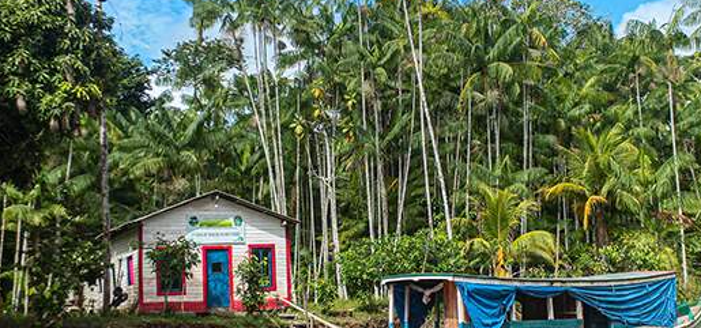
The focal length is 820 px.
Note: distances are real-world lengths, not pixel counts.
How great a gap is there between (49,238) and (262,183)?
14119mm

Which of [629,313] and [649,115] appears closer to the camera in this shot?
[629,313]

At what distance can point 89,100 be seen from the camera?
653 inches

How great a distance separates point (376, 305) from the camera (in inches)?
877

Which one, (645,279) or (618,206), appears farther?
(618,206)

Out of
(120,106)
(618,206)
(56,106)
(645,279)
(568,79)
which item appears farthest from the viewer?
(120,106)

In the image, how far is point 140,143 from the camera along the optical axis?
2994 cm

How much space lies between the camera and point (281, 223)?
22655 mm

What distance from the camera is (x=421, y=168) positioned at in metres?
31.6

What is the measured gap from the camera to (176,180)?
101 ft

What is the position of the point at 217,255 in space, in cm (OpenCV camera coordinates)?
(-360, 246, 2224)

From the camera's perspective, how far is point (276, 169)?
97.1 ft

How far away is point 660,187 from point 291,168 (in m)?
13.8

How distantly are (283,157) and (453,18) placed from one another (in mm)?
8294

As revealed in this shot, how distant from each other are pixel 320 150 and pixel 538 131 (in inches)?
327

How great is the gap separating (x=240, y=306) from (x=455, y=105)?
11.5 metres

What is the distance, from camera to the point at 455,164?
1109 inches

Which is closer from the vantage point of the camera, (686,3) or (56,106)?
(56,106)

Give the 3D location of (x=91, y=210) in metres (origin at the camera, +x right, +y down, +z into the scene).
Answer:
(-8.30, 1.49, 26.58)

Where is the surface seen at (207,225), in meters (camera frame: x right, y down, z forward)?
(-3.85, 1.65, 22.24)

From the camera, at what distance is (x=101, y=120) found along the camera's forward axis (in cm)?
2071

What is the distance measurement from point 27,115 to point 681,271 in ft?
68.8

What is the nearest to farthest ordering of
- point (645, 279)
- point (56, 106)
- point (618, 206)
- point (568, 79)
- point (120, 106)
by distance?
point (56, 106) → point (645, 279) → point (618, 206) → point (568, 79) → point (120, 106)
